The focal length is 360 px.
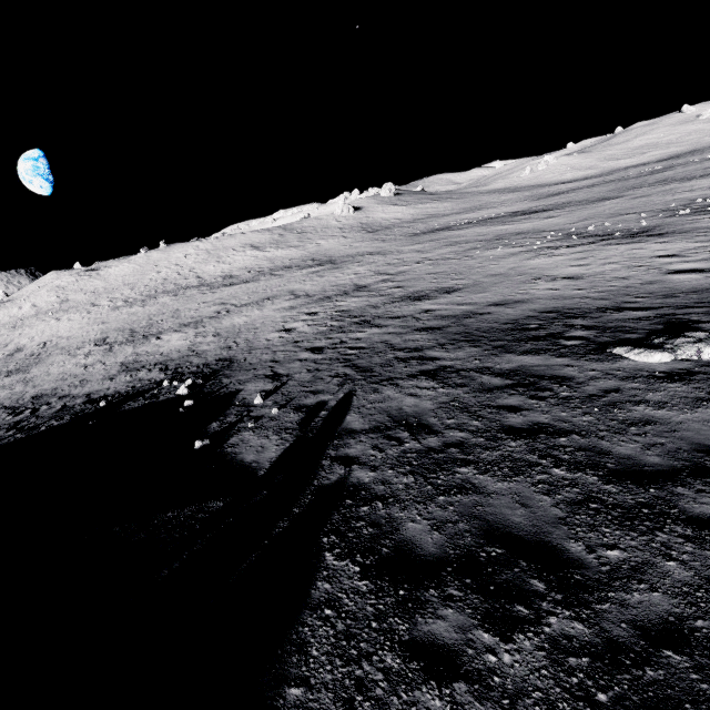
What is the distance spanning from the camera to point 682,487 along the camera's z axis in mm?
5352

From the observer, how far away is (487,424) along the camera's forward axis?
8.00 meters

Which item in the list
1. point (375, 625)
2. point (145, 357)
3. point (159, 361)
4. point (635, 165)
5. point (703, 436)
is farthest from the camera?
point (635, 165)

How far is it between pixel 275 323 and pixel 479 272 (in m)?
13.9

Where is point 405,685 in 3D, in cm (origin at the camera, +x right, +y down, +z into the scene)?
(51, 336, 361)

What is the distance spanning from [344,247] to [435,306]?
34214 millimetres

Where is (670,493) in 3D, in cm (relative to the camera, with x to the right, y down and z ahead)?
(471, 206, 529)

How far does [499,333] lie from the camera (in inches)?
523

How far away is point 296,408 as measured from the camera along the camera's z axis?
414 inches

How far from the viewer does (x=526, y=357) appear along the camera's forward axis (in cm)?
1082

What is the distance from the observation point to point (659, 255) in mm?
18344

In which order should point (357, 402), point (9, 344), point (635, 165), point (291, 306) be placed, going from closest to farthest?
point (357, 402) → point (291, 306) → point (9, 344) → point (635, 165)

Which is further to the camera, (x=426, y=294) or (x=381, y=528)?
(x=426, y=294)

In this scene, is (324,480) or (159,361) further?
(159,361)

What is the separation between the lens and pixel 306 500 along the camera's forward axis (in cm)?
662

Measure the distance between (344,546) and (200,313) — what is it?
31.2 meters

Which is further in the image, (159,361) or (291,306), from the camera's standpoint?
(291,306)

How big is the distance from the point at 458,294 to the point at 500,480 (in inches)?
598

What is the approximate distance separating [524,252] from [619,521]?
24538 millimetres

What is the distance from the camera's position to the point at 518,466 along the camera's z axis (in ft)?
21.2

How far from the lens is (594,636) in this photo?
372 cm

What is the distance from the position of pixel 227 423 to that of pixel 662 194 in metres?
46.2

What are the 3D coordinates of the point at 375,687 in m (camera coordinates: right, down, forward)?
(0.21, 3.40, 3.64)
